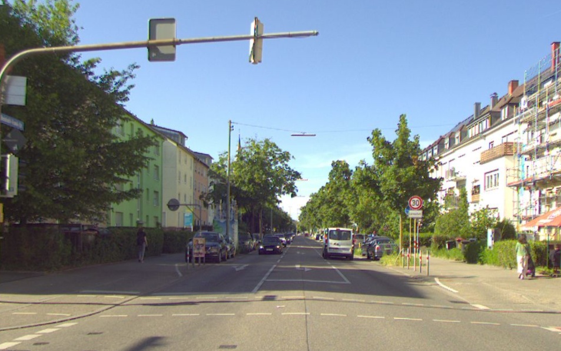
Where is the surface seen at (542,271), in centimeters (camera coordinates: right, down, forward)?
(1029, 368, 2321)

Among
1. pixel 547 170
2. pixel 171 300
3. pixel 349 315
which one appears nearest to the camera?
pixel 349 315

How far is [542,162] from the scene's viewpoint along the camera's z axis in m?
36.5

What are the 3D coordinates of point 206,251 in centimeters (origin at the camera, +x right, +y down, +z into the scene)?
(-370, 367, 2904)

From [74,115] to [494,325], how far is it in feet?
57.7

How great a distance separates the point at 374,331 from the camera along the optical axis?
8.70 meters

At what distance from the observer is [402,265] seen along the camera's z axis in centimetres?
2849

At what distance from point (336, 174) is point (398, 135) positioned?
38.0 meters

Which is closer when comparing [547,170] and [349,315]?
[349,315]

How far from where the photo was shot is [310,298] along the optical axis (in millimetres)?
12873

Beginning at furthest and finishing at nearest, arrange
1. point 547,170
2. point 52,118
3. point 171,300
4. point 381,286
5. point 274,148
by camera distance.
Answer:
point 274,148 → point 547,170 → point 52,118 → point 381,286 → point 171,300

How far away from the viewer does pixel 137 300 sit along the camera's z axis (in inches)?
527

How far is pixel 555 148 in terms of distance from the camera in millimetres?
37437

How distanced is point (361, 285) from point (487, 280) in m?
5.29

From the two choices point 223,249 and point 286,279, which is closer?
point 286,279

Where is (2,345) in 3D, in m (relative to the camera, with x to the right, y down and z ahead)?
(-3.79, 2.21, 7.62)

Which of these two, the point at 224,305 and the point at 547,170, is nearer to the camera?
the point at 224,305

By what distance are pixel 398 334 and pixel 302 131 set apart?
1251 inches

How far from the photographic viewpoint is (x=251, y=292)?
14485 mm

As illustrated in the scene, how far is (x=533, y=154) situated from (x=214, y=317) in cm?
3364

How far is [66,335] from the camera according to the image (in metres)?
8.30

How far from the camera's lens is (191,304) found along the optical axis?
1219 cm

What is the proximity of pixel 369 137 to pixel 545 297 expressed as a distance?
18.5 meters
